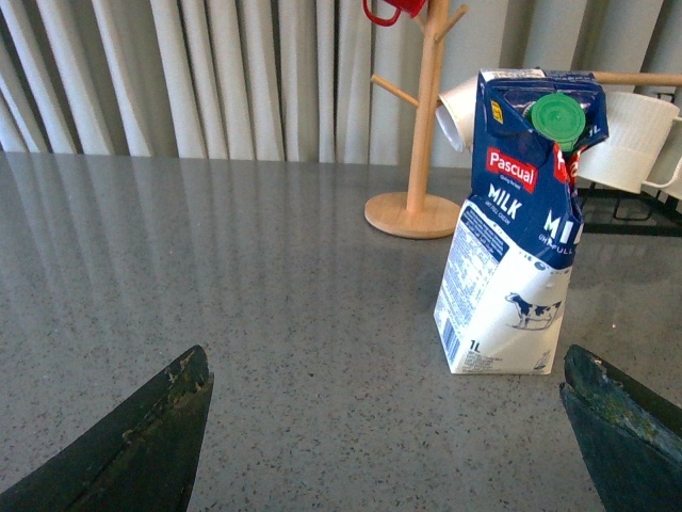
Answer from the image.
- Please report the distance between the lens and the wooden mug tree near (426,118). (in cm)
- Somewhere near 46.2 cm.
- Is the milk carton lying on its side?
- No, it's standing upright
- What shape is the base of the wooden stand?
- It is a flat, round disc.
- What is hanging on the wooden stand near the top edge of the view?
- A red mug
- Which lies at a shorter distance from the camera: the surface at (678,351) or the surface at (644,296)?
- The surface at (678,351) is in front.
